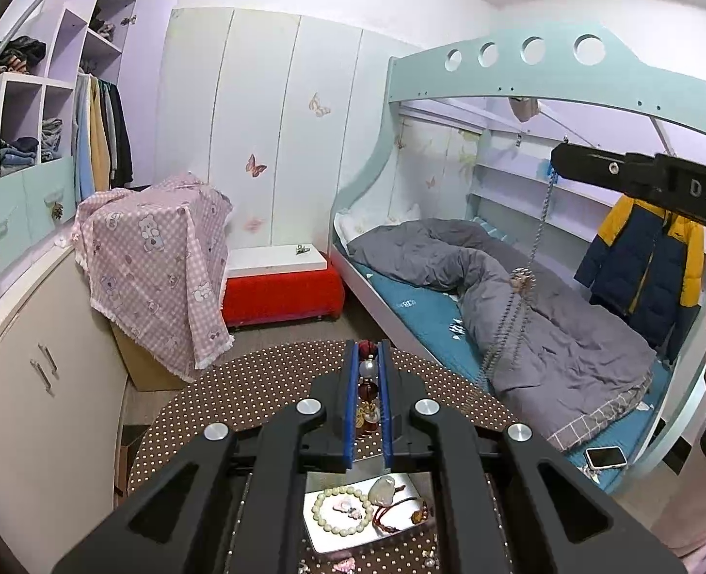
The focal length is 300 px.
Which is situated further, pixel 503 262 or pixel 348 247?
pixel 348 247

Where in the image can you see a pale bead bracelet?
(343, 511)

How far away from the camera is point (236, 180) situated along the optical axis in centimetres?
152.9

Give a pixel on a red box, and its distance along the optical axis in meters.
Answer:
[281,290], 1.561 meters

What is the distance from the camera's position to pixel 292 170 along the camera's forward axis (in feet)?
5.34

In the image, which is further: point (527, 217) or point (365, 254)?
point (527, 217)

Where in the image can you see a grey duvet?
(511, 305)

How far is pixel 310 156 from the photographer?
163.0 cm

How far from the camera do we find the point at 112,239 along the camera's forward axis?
78.4cm

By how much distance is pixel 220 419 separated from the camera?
0.36 m

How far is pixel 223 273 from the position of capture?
142.5 cm

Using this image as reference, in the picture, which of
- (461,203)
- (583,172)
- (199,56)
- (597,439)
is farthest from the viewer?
(461,203)

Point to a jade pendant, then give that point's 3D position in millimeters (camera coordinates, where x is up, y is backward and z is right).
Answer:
(383,490), at (-240, -291, 32)

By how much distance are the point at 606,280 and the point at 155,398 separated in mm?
2209

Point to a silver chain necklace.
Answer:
[536, 247]

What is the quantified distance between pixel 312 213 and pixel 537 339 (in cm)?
142.7

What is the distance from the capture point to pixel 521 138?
5.469 feet

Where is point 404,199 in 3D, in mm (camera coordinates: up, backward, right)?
(604, -1979, 353)

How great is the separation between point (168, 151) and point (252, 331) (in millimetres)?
1123

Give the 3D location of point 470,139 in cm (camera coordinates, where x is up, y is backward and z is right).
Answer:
(110.7, -194.2, 87.7)

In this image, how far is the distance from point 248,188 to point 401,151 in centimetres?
100.6

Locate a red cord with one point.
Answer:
(390, 514)

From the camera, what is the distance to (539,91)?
698mm
